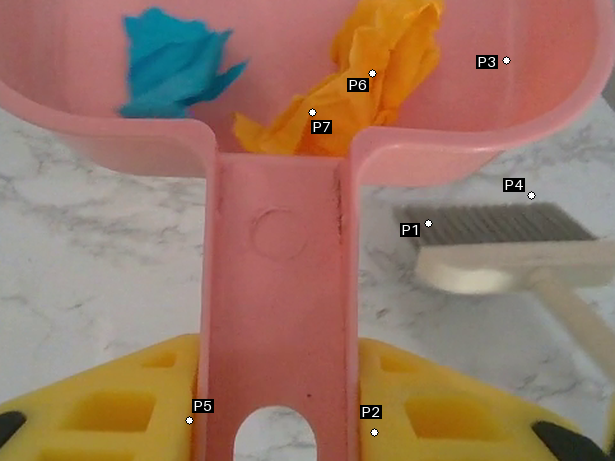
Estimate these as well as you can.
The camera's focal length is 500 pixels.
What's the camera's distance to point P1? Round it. around 0.40 meters
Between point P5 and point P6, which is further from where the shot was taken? point P6
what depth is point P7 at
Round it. around 0.12 meters
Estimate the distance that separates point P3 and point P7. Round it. around 0.05 meters
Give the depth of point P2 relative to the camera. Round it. around 0.07 meters
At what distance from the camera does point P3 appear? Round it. around 0.13 meters
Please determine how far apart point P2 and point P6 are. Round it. around 0.08 meters
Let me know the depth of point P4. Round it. around 0.54 meters
